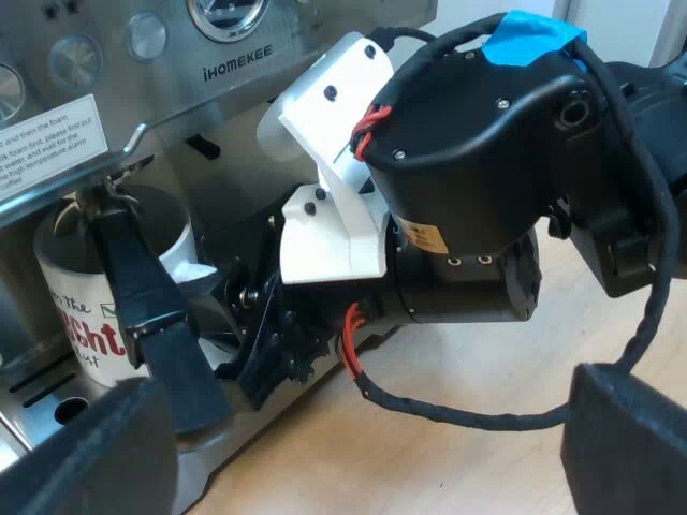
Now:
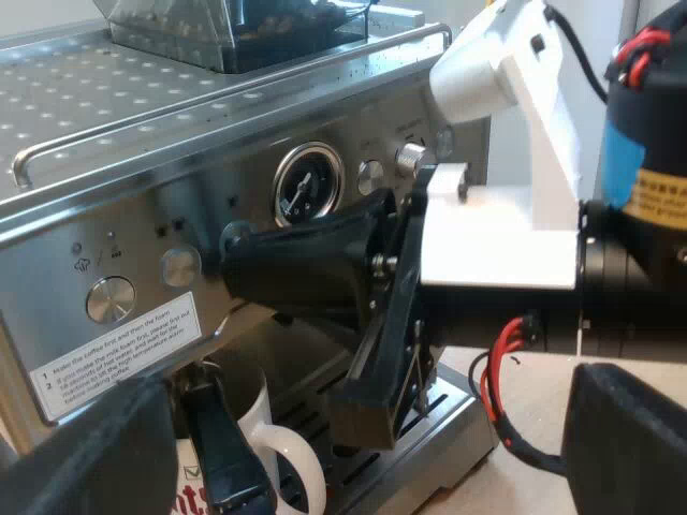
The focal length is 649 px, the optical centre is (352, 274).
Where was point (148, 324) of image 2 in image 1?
[42, 129]
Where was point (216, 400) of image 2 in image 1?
[131, 228]
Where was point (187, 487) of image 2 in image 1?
[105, 326]
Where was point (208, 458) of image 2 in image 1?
[121, 285]
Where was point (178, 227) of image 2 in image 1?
[72, 10]
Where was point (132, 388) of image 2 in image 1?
on the gripper
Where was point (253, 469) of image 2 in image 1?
[173, 295]
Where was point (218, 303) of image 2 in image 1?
[126, 113]
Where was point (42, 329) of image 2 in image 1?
out of view
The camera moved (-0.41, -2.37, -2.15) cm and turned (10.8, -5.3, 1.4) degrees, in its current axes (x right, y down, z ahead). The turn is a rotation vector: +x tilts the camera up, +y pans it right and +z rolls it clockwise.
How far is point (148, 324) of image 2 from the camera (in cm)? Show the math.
In image 1: (42, 129)
Lens distortion: small
Without the rotation = (42, 129) rotated by (-10.8, 5.3, -1.4) degrees = (117, 263)
Disparity in y = 263 - 324 = -61 px
Pixels from centre = 263 - 274 = -11 px
Depth = (focal length × move down - pixels from centre × move ahead) / disparity = (649 × (-2.37) - (-11) × (-2.15)) / (-61) = (-1538.13 - 23.65) / (-61) = -1561.78 / (-61) = 25.6 cm
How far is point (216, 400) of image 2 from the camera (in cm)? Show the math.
In image 1: (131, 228)
Lens distortion: small
Without the rotation = (131, 228) rotated by (-10.8, 5.3, -1.4) degrees = (196, 355)
Disparity in y = 355 - 400 = -45 px
Pixels from centre = 355 - 274 = 81 px
Depth = (focal length × move down - pixels from centre × move ahead) / disparity = (649 × (-2.37) - 81 × (-2.15)) / (-45) = (-1538.13 - (-174.15)) / (-45) = -1363.98 / (-45) = 30.3 cm
